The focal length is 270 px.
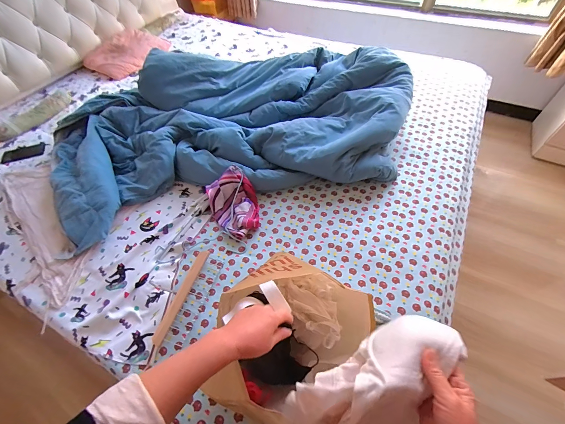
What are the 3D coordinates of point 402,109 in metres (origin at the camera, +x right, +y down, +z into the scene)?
(0.430, -0.365, 0.952)

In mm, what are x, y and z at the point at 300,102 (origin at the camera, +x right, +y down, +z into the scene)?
(79, -468, 1137)

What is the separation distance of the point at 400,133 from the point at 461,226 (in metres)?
0.45

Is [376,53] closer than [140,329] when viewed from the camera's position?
No

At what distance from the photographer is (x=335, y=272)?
77.1cm

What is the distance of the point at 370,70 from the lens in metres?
1.09

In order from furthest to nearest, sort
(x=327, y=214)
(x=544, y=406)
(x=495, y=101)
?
(x=495, y=101), (x=544, y=406), (x=327, y=214)

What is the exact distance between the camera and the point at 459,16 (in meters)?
1.72

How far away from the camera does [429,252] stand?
0.80m

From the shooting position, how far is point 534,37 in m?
1.61

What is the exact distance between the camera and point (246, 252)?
0.83m

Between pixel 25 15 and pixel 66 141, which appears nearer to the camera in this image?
pixel 66 141

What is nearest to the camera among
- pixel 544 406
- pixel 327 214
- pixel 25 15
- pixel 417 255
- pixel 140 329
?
pixel 140 329

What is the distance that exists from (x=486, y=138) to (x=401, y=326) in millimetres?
2241

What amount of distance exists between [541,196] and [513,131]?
19.21 inches

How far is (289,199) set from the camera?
944mm

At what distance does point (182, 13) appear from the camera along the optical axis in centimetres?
187.0

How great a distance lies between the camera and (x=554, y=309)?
1.22 meters

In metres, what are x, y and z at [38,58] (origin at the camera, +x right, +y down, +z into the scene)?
(-1.203, -0.756, 1.312)

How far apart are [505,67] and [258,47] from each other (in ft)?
5.33

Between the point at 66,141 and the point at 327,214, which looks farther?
the point at 66,141

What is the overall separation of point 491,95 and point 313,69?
149.5 cm

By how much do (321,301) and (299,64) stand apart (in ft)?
3.49
